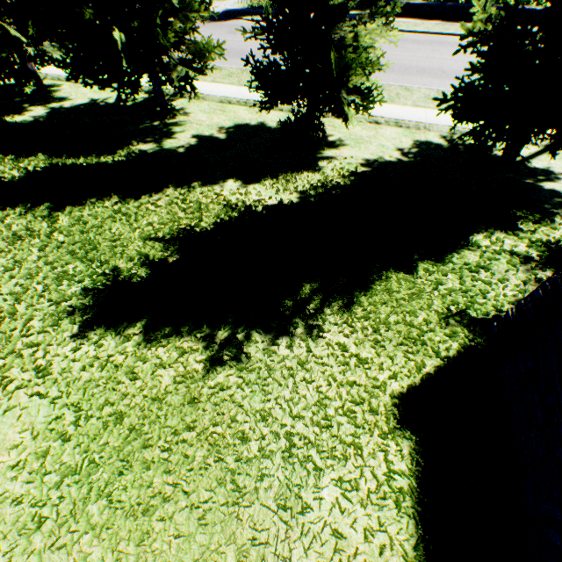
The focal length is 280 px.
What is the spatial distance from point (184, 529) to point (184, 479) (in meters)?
0.36

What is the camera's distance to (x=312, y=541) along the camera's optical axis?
92.3 inches

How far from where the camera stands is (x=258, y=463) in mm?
2750

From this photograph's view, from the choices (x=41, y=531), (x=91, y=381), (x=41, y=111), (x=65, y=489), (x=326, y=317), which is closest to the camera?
(x=41, y=531)

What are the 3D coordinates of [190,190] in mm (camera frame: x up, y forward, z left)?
(2139, 6613, 2139)

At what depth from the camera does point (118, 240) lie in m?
5.07

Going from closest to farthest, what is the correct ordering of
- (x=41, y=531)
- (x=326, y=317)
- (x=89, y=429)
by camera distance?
(x=41, y=531) < (x=89, y=429) < (x=326, y=317)

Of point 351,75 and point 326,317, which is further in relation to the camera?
point 351,75

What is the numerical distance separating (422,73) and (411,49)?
11.5 ft

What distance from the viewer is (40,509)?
8.22 feet

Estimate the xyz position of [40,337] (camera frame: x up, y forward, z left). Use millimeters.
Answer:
(-739, 3666, 3133)

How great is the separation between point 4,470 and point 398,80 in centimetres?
1569

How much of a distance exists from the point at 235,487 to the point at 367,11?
28.0m

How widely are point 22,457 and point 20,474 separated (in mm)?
169

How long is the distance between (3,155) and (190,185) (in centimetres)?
518

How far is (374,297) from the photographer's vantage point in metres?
4.27

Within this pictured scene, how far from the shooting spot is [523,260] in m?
4.86

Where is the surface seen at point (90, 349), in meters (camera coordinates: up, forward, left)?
(-0.88, 3.57, 2.43)

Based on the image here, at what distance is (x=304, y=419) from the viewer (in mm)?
3057

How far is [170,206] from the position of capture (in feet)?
19.2

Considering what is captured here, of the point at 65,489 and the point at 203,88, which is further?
the point at 203,88

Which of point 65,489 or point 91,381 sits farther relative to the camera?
point 91,381

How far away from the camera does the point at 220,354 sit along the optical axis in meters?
3.62
